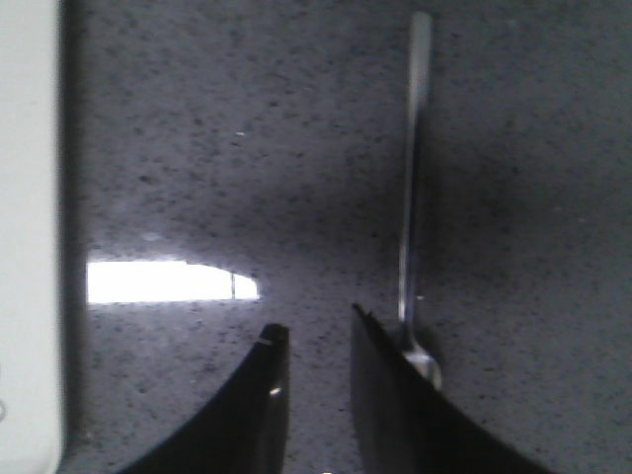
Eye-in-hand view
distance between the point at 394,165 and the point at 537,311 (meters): 0.094
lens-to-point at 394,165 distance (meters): 0.211
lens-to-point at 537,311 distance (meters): 0.223
